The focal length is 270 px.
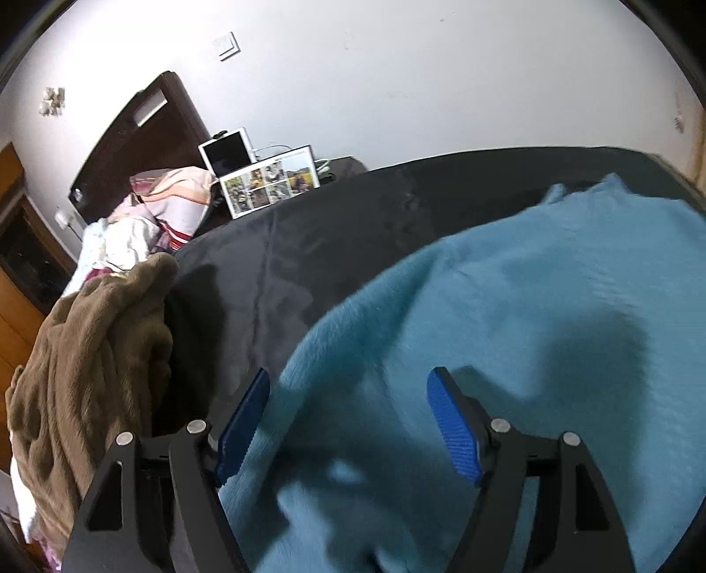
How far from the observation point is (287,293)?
0.215 m

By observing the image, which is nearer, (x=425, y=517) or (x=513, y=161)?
(x=425, y=517)

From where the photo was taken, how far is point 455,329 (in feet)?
0.445

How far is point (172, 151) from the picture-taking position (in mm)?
833

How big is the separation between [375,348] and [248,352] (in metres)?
0.103

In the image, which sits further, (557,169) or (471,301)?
(557,169)

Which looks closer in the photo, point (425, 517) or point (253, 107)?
point (425, 517)

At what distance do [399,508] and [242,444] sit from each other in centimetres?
7.0

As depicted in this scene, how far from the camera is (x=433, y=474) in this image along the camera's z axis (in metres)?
0.095

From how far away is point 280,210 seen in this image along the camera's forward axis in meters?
0.306

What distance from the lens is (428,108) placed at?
622 millimetres

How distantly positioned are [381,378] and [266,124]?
941mm

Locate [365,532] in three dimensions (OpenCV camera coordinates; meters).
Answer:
(0.007, 0.098, 0.082)

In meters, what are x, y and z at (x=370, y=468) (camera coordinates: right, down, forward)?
(0.010, 0.074, 0.102)

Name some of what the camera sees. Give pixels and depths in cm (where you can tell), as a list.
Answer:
- dark-covered bed [335,247]: 23.3 cm
- heaped brown fleece garment [92,366]

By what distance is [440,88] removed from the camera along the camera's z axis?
1.844 ft

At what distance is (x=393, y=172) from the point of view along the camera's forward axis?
291 mm

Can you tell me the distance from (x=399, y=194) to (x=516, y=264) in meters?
0.149
